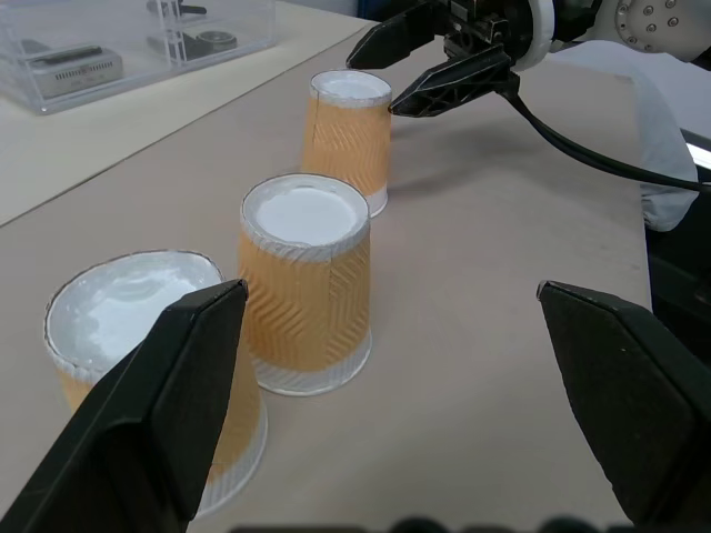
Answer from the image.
Taking depth into account, what's the distance between the spot at (233, 482) and the spot at (622, 133) in centimetres?
=> 51.5 cm
Need depth of the spot at (622, 133) from the camera. [centimetres]
=> 47.9 cm
How far into the scene is the spot at (194, 130), counting from the camera in centimetres?
=> 39.3 cm
The spot at (171, 128) is how far from the camera in centimetres?
=> 39.2 cm
